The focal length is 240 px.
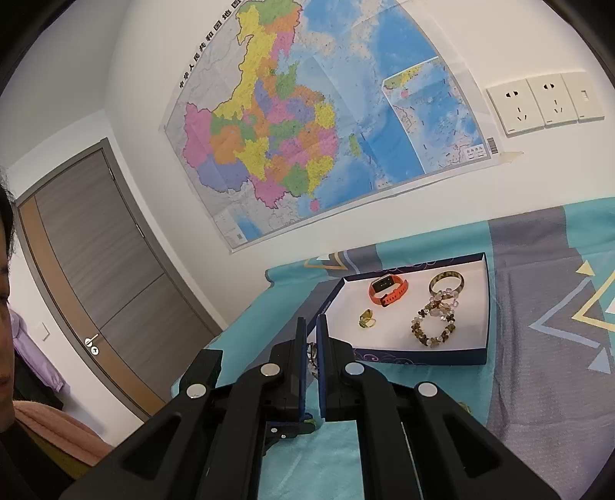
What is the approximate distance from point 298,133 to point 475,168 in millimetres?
369

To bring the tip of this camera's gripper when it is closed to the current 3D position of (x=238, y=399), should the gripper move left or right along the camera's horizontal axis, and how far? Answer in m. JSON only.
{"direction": "left", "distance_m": 0.022}

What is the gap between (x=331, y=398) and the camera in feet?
0.22

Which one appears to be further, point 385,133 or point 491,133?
point 385,133

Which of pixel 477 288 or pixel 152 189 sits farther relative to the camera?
pixel 152 189

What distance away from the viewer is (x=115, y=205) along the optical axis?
1.14m

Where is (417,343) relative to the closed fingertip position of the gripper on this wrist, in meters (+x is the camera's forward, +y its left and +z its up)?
(0.153, -0.145, -0.068)

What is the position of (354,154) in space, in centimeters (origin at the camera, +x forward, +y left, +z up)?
(43.0, -9.0, 22.4)

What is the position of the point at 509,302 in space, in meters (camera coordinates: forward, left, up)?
(0.231, -0.270, -0.050)

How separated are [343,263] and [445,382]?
40.9 cm

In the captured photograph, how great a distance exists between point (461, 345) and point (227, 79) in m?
0.75

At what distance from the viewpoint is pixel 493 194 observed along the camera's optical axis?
311mm

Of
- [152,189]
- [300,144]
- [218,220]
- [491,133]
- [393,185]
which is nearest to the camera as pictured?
[491,133]

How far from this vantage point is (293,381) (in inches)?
2.92

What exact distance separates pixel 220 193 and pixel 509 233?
0.83m

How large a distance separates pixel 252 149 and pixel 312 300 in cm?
42.1

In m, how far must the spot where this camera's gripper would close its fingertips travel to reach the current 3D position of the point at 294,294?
0.51

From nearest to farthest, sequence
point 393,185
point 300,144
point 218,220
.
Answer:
point 393,185 < point 300,144 < point 218,220

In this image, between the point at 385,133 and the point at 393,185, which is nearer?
the point at 385,133

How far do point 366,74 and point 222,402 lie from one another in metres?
0.48

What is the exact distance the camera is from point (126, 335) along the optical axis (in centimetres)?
114.1

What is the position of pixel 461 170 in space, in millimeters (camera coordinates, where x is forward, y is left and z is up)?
(328, -269, 169)

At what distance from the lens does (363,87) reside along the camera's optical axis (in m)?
0.33

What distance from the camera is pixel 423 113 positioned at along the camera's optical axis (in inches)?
12.11

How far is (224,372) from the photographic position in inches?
18.16

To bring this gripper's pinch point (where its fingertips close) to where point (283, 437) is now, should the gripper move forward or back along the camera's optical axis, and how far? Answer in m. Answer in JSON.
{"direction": "forward", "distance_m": 0.091}

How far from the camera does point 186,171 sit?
79.4 centimetres
